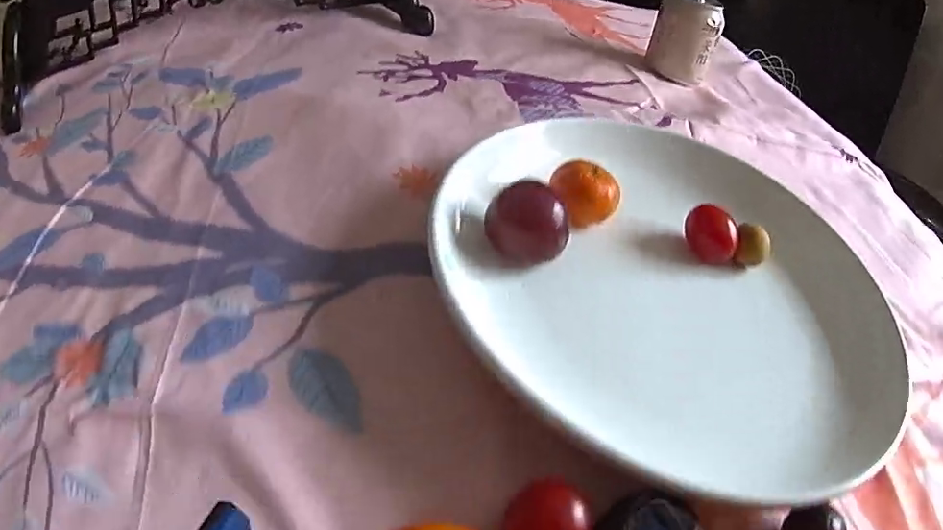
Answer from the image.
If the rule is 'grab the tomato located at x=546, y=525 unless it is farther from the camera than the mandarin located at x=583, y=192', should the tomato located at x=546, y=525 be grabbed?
yes
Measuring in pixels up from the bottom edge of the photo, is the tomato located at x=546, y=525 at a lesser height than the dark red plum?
yes
